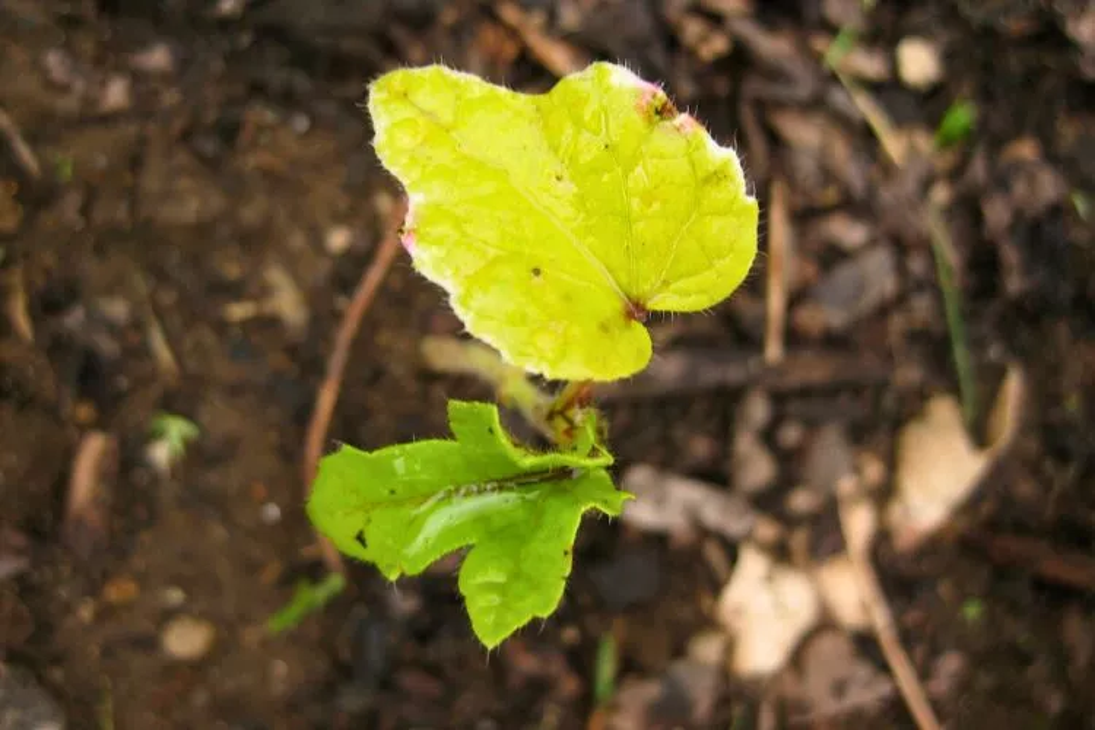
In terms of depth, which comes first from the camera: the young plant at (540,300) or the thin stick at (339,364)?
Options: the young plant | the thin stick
the young plant
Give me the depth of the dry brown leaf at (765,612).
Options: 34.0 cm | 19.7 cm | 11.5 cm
19.7 cm
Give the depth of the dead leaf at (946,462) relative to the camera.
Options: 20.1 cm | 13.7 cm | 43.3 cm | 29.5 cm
20.1 cm
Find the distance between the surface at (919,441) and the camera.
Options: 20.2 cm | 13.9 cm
20.2 cm
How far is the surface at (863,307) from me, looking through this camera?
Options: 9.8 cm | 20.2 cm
20.2 cm
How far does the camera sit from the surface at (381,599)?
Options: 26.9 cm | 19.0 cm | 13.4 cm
19.0 cm
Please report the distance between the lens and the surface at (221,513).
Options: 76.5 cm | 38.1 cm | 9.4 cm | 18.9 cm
18.9 cm
